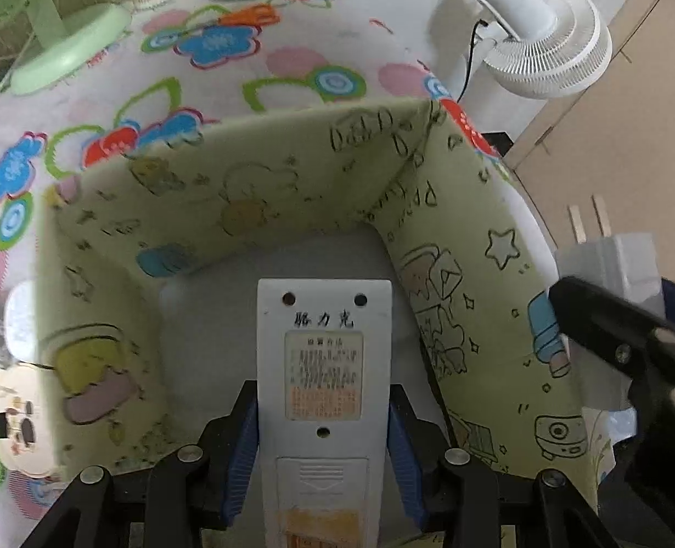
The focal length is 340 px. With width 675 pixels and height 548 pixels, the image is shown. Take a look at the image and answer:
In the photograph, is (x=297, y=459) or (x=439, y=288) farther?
(x=439, y=288)

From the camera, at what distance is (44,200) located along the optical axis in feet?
0.260

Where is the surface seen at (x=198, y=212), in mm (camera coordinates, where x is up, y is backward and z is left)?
(25, -122, 54)

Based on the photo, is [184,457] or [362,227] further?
[362,227]

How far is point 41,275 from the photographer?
73 mm

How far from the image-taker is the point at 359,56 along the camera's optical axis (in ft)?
0.864

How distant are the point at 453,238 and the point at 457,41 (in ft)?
2.574

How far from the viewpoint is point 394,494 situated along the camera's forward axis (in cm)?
14.7

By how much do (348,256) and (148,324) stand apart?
0.356 ft

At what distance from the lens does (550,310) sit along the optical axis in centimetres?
9.3

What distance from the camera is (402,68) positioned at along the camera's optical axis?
10.49 inches

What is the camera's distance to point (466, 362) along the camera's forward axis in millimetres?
128

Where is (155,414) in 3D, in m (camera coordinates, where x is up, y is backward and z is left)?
(-0.057, -0.116, 0.075)

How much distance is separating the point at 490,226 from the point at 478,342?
4.4 centimetres

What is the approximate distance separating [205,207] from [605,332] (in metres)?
0.139

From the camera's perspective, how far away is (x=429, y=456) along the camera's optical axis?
0.248 ft

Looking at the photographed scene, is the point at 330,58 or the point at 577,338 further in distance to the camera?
the point at 330,58

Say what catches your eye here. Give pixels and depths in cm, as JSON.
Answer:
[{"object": "white remote control", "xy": [324, 392], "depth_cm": 10.3}, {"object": "yellow-green cartoon-print storage box", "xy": [263, 184], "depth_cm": 12.2}]
